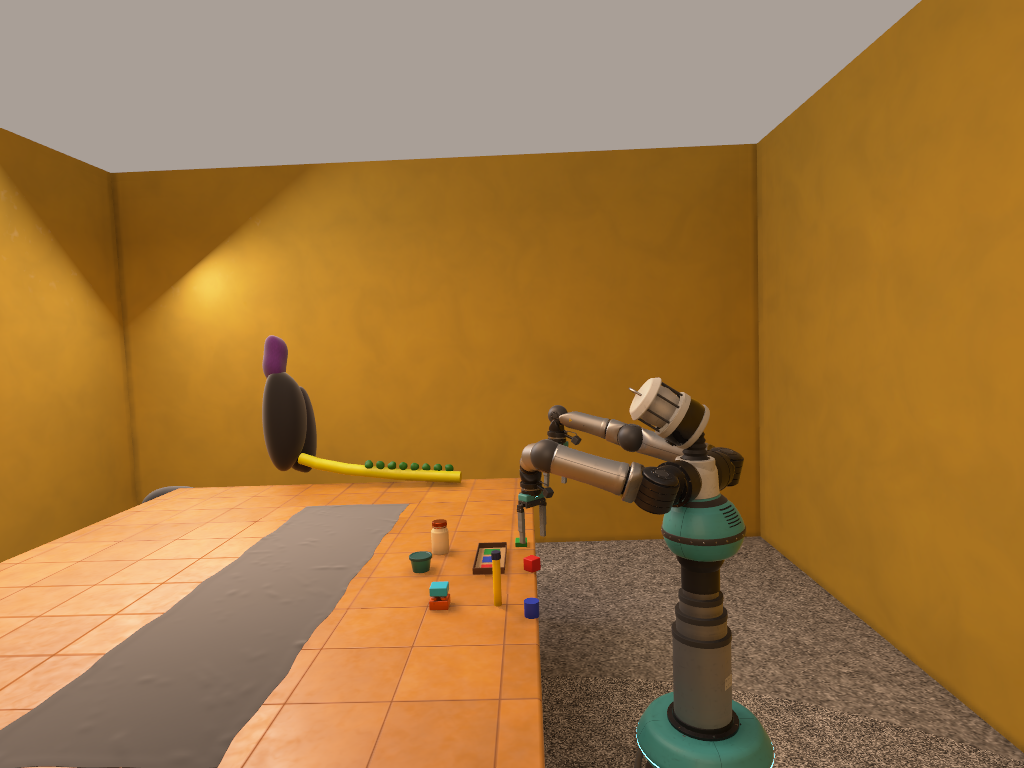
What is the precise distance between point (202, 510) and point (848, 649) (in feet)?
10.030

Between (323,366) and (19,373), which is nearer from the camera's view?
(19,373)

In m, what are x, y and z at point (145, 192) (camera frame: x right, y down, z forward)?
(-2.638, -1.378, 4.304)

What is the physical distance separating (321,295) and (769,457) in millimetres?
3371

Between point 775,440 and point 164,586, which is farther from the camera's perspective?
point 775,440

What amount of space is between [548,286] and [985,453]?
8.961 ft

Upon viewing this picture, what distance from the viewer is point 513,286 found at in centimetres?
428.5

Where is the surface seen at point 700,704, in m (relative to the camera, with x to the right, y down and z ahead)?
(0.503, 0.856, 1.597)

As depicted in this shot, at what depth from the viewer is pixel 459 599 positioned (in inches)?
66.61

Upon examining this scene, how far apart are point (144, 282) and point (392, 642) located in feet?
13.078

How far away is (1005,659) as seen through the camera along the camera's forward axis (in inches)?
83.42

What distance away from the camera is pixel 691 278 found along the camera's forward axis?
13.947 feet

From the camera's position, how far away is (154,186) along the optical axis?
4300 millimetres

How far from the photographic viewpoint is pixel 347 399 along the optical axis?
4369 mm

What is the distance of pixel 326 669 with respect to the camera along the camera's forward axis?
1.346 m

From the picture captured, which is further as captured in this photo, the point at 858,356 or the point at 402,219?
the point at 402,219

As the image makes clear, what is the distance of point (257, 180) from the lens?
168.46 inches

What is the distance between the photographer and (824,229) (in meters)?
3.283

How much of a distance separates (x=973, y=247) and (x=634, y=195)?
2338 millimetres

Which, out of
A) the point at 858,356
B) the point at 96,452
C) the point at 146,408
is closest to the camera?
the point at 858,356

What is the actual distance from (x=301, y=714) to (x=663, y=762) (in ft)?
3.161

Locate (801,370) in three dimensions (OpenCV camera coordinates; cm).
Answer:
(175.2, -8.2, 361.8)

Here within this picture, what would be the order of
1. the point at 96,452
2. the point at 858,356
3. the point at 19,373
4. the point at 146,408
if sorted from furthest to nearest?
the point at 146,408
the point at 96,452
the point at 19,373
the point at 858,356
